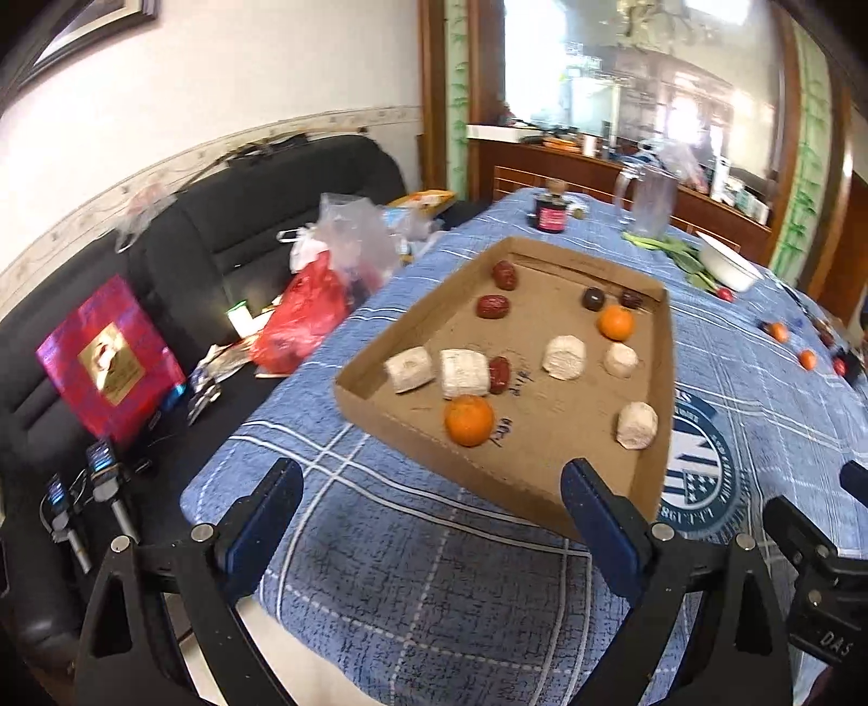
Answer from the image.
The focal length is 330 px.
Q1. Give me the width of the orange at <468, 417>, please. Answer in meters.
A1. The orange at <468, 417>: about 0.030 metres.

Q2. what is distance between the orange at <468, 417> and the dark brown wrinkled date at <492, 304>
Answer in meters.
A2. That's roughly 0.138 metres.

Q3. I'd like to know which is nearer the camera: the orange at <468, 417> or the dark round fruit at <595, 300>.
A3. Should be the orange.

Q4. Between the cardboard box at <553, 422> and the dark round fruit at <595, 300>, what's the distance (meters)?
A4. I get 0.169 metres.

